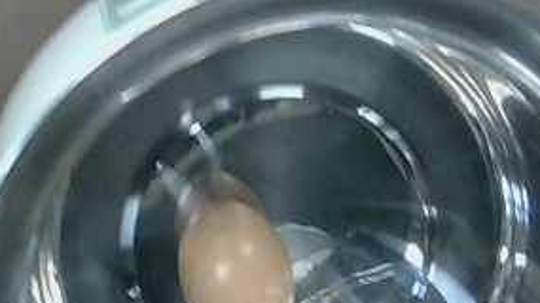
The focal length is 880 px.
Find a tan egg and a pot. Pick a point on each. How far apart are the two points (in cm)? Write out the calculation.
Tan egg: at (235, 269), depth ≈ 32.6 cm
Pot: at (470, 194), depth ≈ 35.8 cm
Offset in the image plane ≈ 10.1 cm
Depth offset = 35.8 − 32.6 = 3.2 cm
Distance = √(offset in the image plane² + depth offset²) = √(10.1² + 3.2²) = 10.6 cm
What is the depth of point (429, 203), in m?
0.368
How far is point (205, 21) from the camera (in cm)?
25.9
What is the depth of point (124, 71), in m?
0.260
